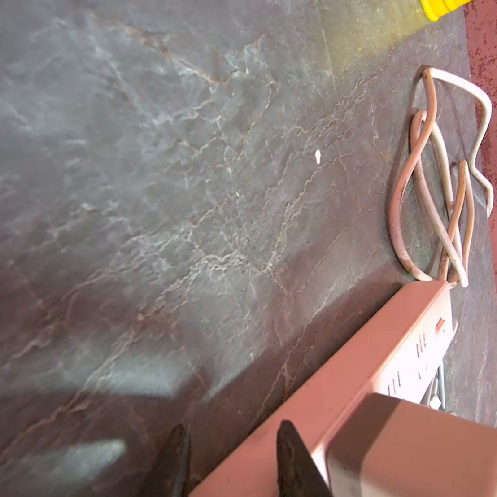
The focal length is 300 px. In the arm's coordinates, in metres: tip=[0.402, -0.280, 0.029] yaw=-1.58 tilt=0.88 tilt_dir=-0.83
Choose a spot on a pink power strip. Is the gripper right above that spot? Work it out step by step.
Pink power strip: pixel (387, 361)
Going straight down, the gripper lands at: (205, 422)
Gap right in the image ≈ 0.087 m
Gap up in the image ≈ 0.012 m
Image right, in the arm's axes = (cos(yaw), sin(yaw)) = (cos(-1.58), sin(-1.58)) = (-0.009, -1.000)
Image up, in the arm's axes = (-sin(yaw), cos(yaw)) = (1.000, -0.009)
Move = gap right × image right + gap up × image up = 0.087 × (-0.009, -1.000) + 0.012 × (1.000, -0.009) = (0.011, -0.087) m
Goal = tip + move = (0.402, -0.280) + (0.011, -0.087) = (0.413, -0.367) m
Length of the move = √(0.011² + (-0.087)²) = 0.088 m
Lined up (within 0.02 m)? 0.088 ≥ 0.02, so no
